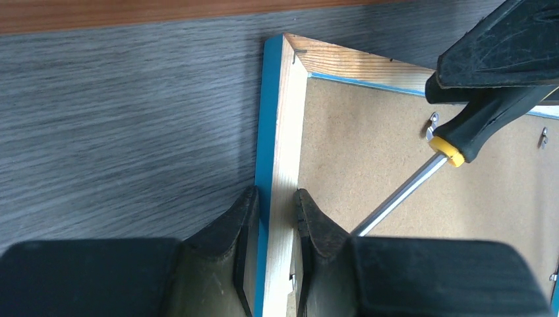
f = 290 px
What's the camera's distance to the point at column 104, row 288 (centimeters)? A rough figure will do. Close to 3 centimeters.
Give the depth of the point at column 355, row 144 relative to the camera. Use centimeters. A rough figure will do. Somewhere near 17 centimeters.
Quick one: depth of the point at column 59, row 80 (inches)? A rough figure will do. I'd estimate 4 inches.
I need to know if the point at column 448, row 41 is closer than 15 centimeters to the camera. Nope
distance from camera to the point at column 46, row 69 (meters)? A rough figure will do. Estimated at 0.10 meters.
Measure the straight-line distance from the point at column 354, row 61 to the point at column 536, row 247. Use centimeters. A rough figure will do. Close to 33 centimeters.
